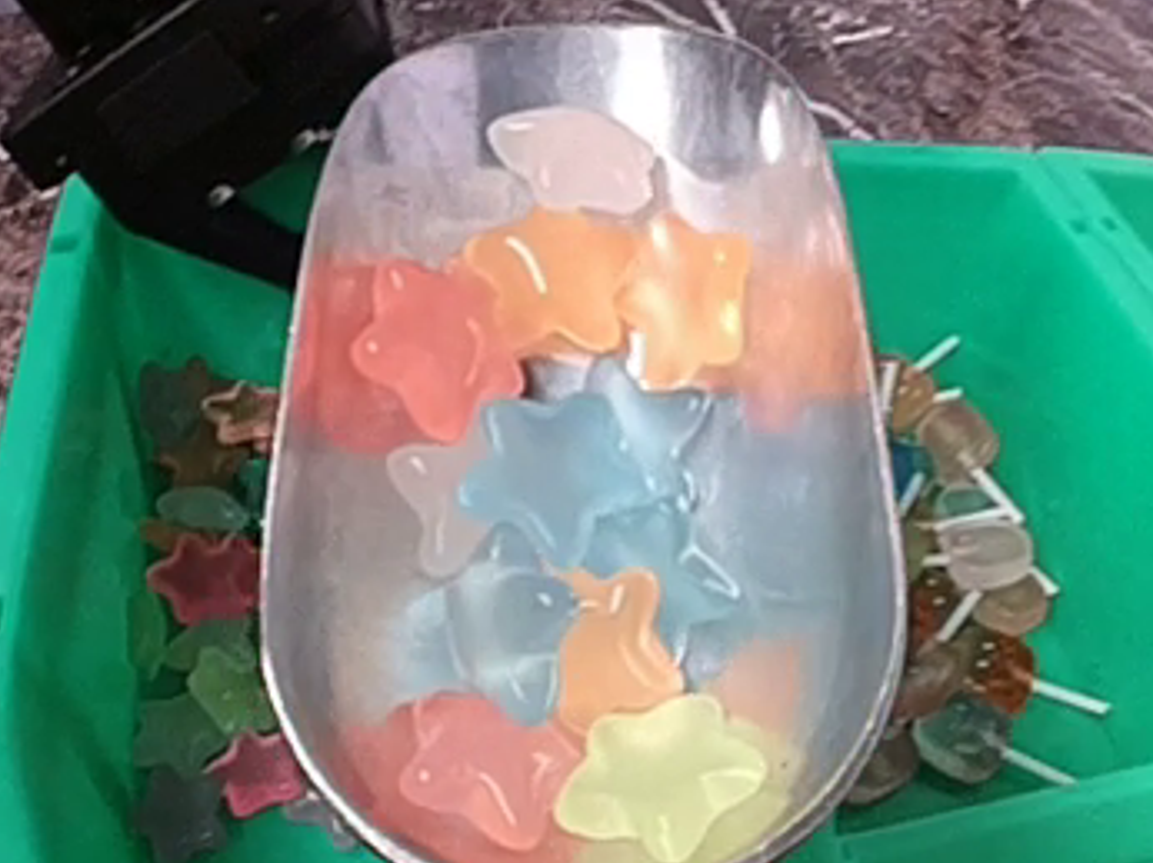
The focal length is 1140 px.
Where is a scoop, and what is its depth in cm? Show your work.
Location: (588, 561)
Edges: (264, 579), (901, 579)
Span in the image = 901 − 264 = 637 px
Physical span ≈ 5.5 cm
Distance = focal length × physical span / span in the image = 1140 × 5.5 / 637 = 9.8 cm
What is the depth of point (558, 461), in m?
0.11
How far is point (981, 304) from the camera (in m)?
0.29
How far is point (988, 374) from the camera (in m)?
0.30
